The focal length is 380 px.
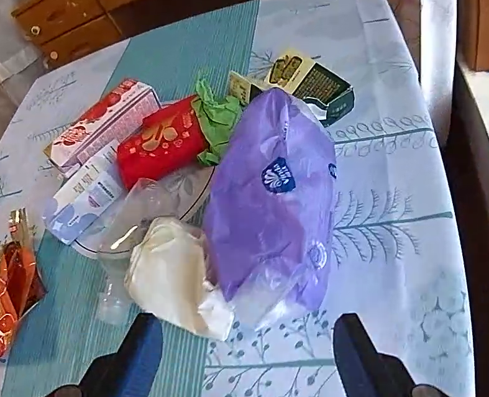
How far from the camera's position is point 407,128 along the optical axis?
31.1 cm

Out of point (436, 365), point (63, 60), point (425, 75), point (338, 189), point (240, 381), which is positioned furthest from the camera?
point (63, 60)

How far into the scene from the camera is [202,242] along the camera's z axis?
24.3 cm

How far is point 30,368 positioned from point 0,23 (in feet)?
4.554

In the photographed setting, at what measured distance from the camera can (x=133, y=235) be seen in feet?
1.149

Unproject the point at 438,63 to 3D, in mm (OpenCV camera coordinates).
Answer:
(421, -301, 725)

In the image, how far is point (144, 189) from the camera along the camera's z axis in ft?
1.202

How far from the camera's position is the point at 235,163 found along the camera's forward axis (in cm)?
24.6

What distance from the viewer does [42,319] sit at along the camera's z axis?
33.5 centimetres

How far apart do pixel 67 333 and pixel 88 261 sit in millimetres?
75

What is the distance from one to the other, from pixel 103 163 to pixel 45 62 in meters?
1.216

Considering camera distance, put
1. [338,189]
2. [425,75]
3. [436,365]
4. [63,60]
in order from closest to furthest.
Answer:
1. [436,365]
2. [338,189]
3. [425,75]
4. [63,60]

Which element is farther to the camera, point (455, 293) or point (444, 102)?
point (444, 102)

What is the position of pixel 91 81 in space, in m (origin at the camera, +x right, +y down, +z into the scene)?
(-0.248, -0.193, 0.572)

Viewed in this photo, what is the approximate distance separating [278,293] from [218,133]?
0.164 metres

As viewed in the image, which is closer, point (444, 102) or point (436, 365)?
point (436, 365)

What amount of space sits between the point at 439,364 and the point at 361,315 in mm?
65

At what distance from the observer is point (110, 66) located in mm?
577

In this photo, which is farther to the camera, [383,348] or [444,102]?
[444,102]

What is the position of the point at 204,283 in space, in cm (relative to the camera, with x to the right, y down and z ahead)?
(-2.5, 5.1, 23.0)

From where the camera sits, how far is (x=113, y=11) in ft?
3.555

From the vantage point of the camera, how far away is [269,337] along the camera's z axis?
0.842ft

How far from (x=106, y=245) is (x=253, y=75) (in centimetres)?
24.4
